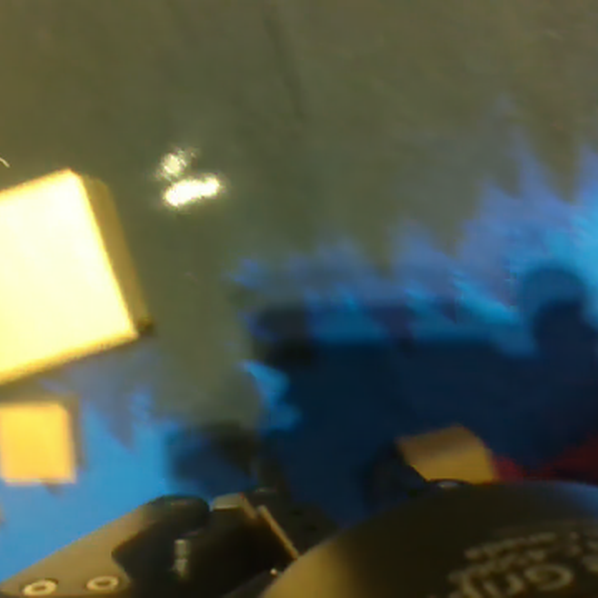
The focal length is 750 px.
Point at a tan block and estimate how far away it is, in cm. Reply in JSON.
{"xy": [447, 454], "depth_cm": 30.2}
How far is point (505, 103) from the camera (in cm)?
31.9
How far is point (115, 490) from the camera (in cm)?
33.9
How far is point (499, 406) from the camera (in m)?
0.329
